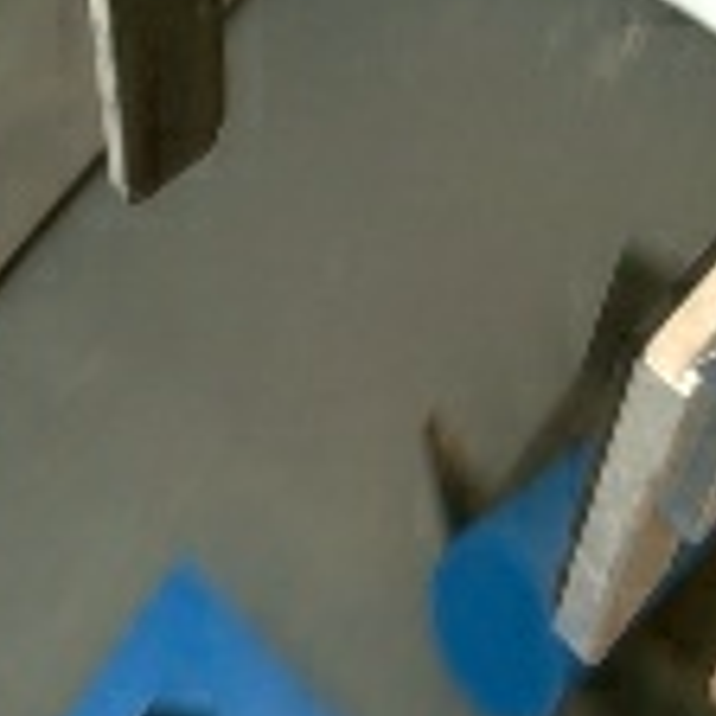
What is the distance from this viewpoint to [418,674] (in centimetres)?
36.5

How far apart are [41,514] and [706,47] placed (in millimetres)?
329

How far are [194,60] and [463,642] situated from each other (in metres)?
0.150

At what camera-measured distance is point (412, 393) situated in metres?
0.418

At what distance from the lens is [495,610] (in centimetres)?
24.8

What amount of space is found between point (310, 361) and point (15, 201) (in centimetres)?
16.9

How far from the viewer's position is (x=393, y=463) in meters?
0.406

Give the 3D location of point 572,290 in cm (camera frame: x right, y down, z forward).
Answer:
(8.7, -1.9, 42.3)

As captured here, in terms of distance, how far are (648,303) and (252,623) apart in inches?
6.84

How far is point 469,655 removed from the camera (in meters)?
0.255

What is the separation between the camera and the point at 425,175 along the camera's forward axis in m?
0.467

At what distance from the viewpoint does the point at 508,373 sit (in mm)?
412

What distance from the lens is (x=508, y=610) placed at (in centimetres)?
24.5

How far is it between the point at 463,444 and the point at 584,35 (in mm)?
167

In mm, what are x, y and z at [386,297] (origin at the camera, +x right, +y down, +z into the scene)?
(12, -18, 442)

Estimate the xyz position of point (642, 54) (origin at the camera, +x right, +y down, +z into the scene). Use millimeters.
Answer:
(125, -99, 469)

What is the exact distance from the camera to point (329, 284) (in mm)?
452

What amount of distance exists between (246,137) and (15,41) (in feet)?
0.381

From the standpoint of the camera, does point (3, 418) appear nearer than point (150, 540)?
No
